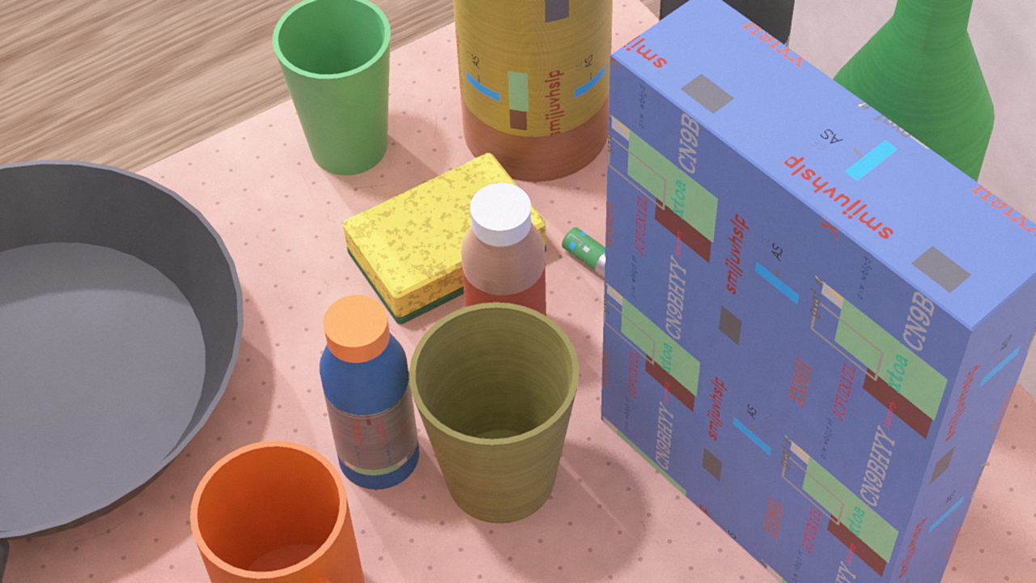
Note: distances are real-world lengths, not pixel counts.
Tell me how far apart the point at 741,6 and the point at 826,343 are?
244 millimetres

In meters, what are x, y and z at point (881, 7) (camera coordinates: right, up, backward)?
(0.253, 0.198, -1.196)

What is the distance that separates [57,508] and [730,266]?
1.266 ft

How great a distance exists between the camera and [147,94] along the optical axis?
2275 mm

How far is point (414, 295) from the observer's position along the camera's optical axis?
932 millimetres

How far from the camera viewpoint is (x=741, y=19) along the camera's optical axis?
694mm

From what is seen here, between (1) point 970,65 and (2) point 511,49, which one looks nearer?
(1) point 970,65

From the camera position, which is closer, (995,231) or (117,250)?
(995,231)

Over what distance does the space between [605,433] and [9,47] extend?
5.449 ft

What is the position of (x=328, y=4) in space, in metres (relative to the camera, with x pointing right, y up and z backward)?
(-0.107, 0.162, -0.970)

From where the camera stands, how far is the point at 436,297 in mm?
944

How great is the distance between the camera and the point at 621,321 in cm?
81.8

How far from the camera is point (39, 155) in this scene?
7.271ft

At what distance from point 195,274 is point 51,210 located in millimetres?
98

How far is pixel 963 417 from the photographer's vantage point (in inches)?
26.34

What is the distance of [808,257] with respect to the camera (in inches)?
25.87

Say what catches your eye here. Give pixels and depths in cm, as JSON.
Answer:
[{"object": "bottle", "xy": [368, 394], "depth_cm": 81.5}, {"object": "sponge", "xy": [422, 239], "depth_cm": 94.6}]

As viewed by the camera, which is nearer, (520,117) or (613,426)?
(613,426)
